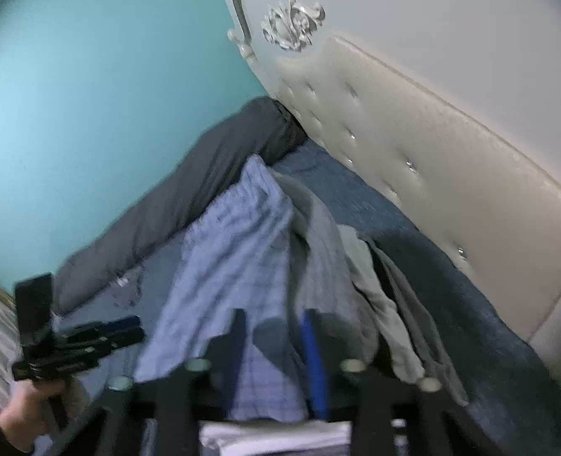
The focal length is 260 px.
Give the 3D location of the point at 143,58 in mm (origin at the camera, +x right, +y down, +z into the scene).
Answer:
(-628, -816, 886)

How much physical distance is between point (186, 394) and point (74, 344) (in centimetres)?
23.9

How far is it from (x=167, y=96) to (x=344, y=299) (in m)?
1.25

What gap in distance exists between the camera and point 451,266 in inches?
12.24

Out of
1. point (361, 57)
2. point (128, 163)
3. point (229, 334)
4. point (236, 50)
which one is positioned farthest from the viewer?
point (128, 163)

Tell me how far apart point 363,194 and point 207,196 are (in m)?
0.61

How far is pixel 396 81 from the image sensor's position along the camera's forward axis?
226 mm

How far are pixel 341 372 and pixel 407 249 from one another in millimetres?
367

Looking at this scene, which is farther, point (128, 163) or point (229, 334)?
point (128, 163)

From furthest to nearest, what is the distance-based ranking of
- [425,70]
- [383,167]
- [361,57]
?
[383,167], [361,57], [425,70]

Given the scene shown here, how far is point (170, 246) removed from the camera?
3.221 ft

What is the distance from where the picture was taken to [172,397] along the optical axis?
0.183 ft

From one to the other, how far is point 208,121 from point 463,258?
1175 mm

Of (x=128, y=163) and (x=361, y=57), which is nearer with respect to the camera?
(x=361, y=57)

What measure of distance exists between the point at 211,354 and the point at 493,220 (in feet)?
0.85

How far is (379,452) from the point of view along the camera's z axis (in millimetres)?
38

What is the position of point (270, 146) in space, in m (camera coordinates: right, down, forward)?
(-0.034, -0.286, 0.867)

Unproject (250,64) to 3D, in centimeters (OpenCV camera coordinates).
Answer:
(-12.7, -74.0, 98.7)

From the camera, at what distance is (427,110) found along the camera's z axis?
0.21 meters

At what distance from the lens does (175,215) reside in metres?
0.98

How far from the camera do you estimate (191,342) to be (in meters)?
0.15

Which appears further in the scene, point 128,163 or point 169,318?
point 128,163

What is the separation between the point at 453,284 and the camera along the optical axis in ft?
0.95
